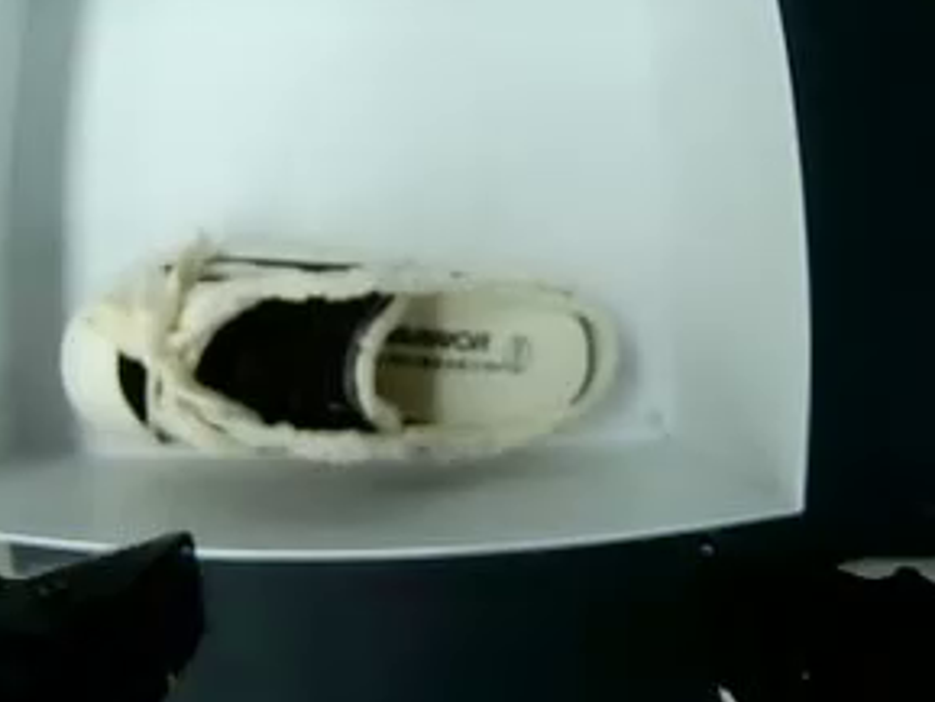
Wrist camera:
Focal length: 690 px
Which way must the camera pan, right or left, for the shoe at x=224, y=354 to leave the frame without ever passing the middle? Right
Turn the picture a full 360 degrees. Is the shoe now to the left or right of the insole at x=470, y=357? Left
